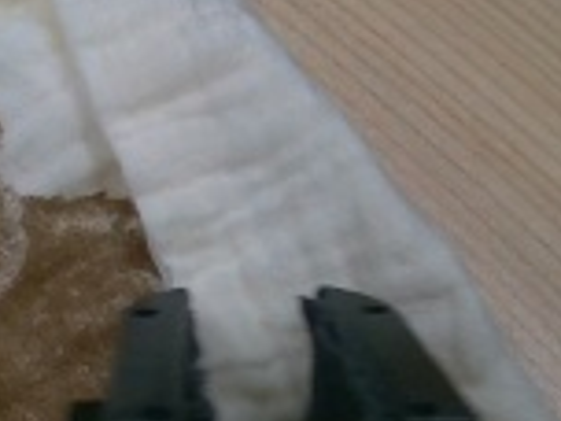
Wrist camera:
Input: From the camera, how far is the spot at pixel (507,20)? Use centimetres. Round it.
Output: 15 centimetres.
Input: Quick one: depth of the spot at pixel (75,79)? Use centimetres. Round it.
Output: 10 centimetres.
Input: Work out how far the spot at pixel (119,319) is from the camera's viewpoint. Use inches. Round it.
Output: 4 inches.
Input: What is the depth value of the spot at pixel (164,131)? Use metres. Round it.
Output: 0.10 metres.
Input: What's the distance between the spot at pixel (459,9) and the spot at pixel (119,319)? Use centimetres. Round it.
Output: 9 centimetres.
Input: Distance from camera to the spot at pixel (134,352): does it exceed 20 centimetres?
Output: No.
